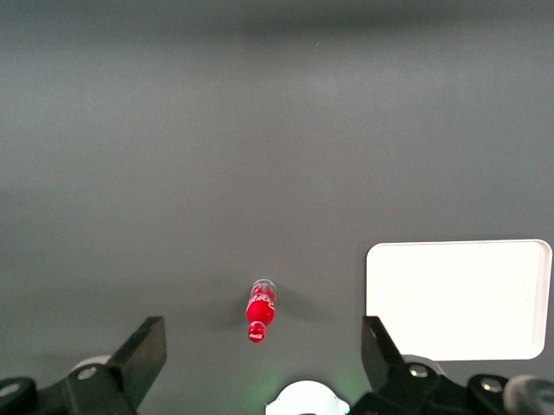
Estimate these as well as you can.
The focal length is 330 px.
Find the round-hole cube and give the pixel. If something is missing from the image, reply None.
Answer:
None
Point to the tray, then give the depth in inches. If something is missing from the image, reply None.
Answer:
<456, 297>, 28 in
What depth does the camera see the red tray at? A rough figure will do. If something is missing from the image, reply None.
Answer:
None
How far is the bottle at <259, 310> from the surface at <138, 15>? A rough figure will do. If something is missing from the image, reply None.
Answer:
They're about 24 in apart.
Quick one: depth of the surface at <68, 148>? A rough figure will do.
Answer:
Roughly 27 in from the viewpoint.
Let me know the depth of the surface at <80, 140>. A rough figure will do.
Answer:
27 in from the camera.
